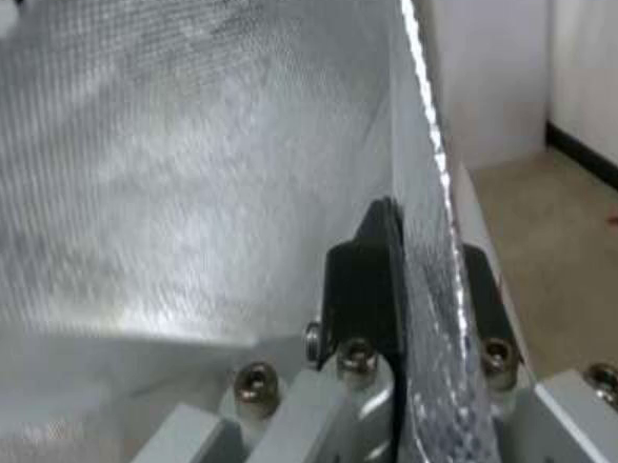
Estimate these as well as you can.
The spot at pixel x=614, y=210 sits 1.13 meters from the camera.
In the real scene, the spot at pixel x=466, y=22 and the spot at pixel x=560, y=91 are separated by 0.32 meters, point to point.
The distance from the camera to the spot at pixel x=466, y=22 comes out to 1.31 meters.
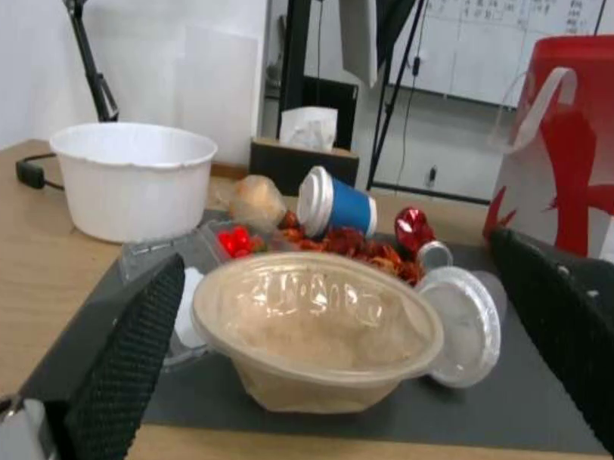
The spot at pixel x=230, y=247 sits 0.46 meters from the camera.
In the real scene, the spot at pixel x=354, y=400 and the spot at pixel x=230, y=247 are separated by 0.24 meters, point to point.
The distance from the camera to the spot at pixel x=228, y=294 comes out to 0.30 meters.
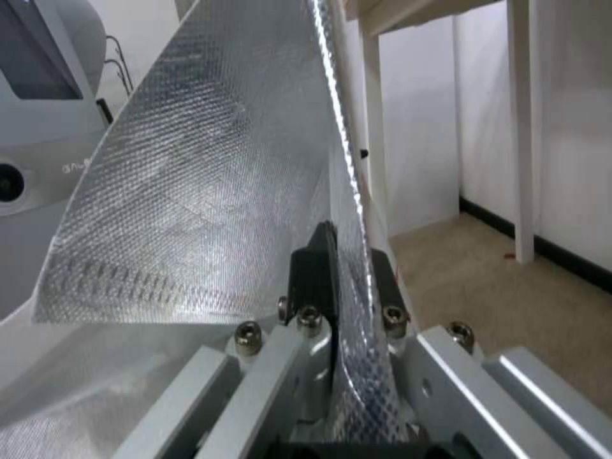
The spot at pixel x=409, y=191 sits 1.41 meters from the camera.
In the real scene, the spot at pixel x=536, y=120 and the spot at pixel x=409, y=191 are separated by 0.53 meters, point to point.
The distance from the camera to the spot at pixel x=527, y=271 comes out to 1.02 meters.
